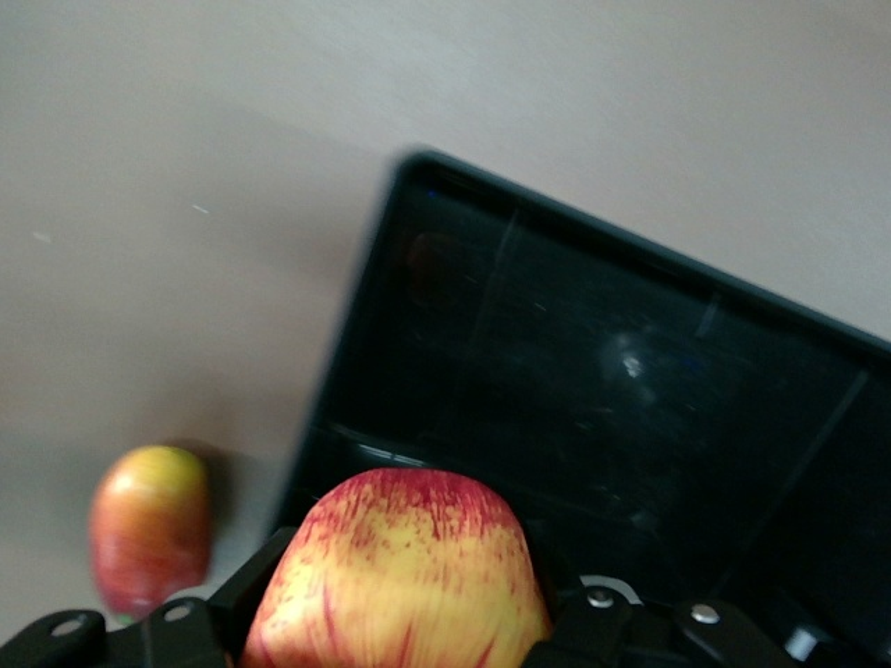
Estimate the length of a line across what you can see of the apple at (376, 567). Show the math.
Physical size ≈ 5.5 cm
Edge pixels: (277, 567), (532, 567)
Size in pixels = 532 − 277 = 255 px
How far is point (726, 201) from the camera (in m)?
0.298
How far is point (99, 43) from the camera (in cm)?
26.4
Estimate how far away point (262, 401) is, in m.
0.330
